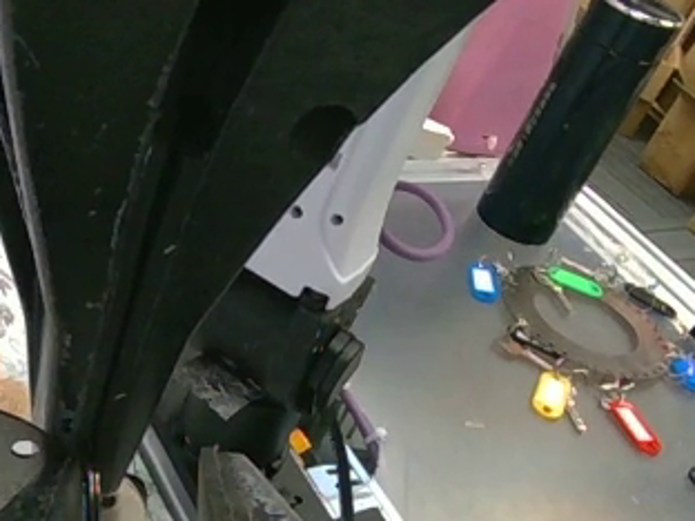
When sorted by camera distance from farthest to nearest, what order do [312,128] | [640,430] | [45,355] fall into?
1. [640,430]
2. [45,355]
3. [312,128]

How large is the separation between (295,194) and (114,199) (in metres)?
0.021

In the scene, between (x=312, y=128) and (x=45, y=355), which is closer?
(x=312, y=128)

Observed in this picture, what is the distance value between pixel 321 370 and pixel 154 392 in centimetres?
32.1

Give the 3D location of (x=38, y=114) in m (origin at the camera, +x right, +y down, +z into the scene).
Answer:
(-0.032, -0.015, 0.098)

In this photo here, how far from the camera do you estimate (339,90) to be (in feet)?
0.343

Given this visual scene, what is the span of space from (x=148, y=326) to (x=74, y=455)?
24mm

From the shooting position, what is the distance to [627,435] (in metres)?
0.711

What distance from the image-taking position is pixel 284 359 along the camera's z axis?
45.1cm

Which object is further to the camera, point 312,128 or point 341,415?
point 341,415

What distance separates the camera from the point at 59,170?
0.105m

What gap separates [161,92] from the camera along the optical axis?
0.325 ft

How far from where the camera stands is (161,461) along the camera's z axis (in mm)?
529

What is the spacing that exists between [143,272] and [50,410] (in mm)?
31

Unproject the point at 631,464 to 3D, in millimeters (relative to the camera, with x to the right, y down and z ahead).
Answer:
(188, 140, 687)

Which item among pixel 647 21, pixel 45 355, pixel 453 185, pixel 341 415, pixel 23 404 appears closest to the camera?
pixel 45 355

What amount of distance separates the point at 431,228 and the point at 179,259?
735 millimetres

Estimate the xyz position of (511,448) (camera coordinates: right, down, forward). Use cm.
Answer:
(10.4, 12.5, 65.2)

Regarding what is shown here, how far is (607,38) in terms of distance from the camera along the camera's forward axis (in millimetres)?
790

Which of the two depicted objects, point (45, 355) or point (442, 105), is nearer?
point (45, 355)

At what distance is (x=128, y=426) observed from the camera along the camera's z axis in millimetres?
137

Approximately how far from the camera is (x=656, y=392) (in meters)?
0.770

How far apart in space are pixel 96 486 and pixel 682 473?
0.627 metres
